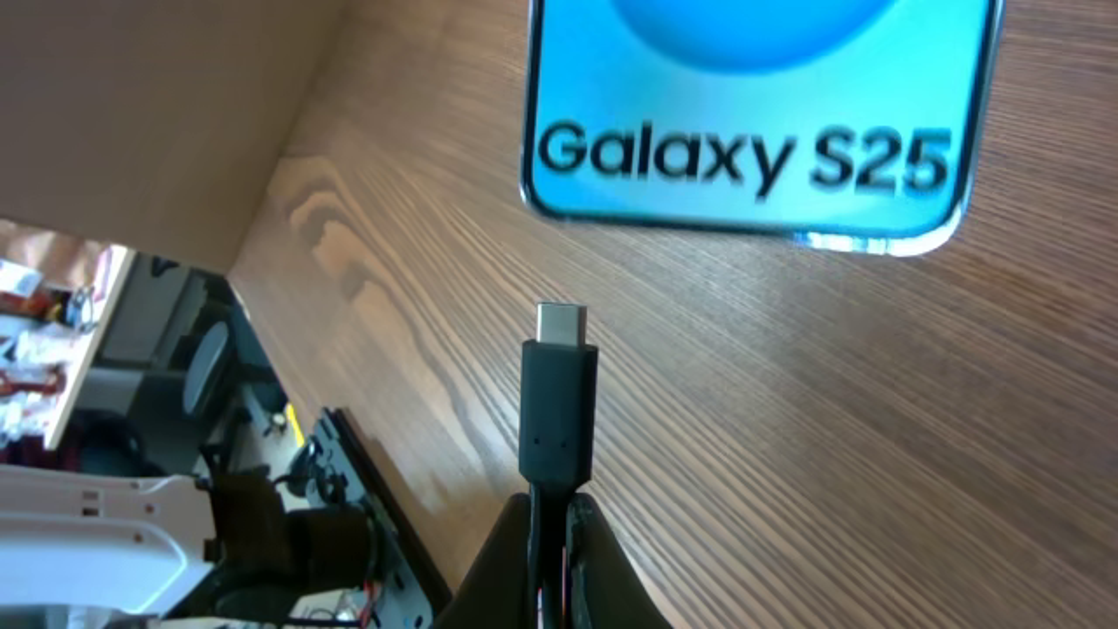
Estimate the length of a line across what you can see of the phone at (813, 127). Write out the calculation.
Physical size: about 6.8 cm
Opposite edges: (524, 127), (980, 127)
Apparent size = 980 - 524 = 456 px
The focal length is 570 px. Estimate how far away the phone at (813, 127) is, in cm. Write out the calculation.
Depth = focal length * physical size / apparent size = 570 * 6.8 / 456 = 8.5 cm
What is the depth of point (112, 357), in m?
2.086
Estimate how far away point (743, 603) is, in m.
0.289
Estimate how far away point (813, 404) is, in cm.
28.5
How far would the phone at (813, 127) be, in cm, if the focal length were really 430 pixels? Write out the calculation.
Depth = focal length * physical size / apparent size = 430 * 6.8 / 456 = 6.4 cm
